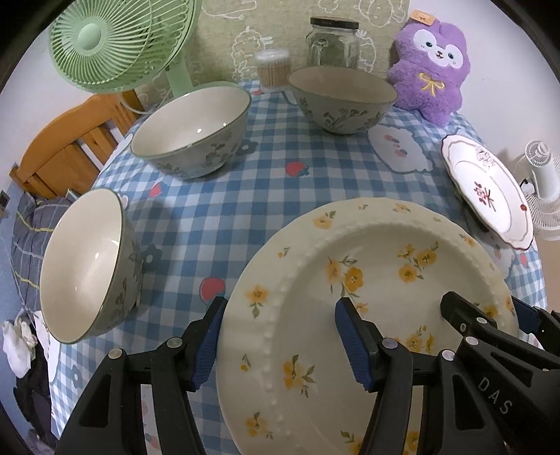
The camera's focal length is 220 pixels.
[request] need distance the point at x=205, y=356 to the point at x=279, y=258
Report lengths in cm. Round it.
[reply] 6 centimeters
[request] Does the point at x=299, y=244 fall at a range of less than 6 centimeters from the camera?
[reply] no
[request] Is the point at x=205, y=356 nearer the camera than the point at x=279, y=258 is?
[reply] yes
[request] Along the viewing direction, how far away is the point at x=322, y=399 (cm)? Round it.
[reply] 10 centimeters
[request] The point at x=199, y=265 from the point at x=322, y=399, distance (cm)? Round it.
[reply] 14 centimeters
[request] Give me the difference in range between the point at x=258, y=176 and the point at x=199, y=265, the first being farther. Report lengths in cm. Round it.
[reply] 4 centimeters
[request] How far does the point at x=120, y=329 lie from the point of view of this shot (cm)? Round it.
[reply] 15 centimeters
